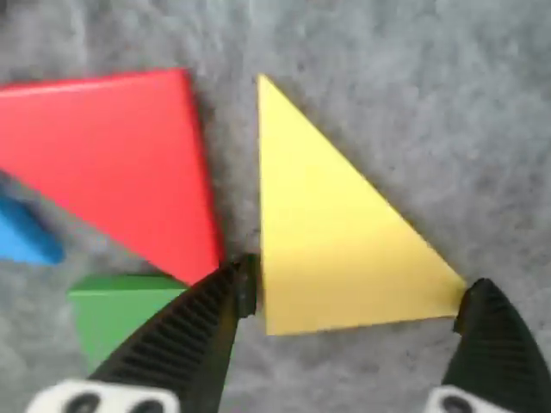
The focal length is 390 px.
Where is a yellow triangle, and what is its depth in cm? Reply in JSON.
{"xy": [336, 232], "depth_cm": 10.4}
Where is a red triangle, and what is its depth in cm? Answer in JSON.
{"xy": [120, 146], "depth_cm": 9.4}
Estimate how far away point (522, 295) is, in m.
0.125
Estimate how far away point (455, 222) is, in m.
0.114
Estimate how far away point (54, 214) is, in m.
0.113
